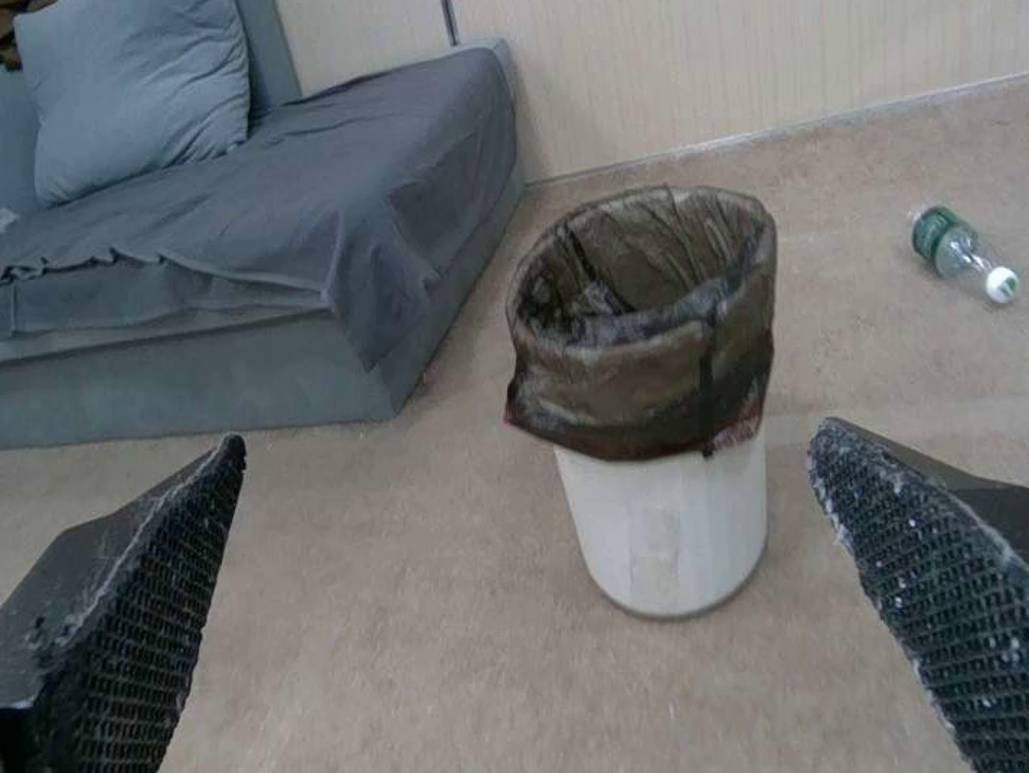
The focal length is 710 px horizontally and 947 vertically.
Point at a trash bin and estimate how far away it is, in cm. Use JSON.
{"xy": [682, 460], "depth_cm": 59.3}
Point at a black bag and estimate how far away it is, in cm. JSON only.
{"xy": [618, 270], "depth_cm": 73.5}
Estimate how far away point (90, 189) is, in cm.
156.5
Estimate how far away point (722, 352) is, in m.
0.551
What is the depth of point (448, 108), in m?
1.240
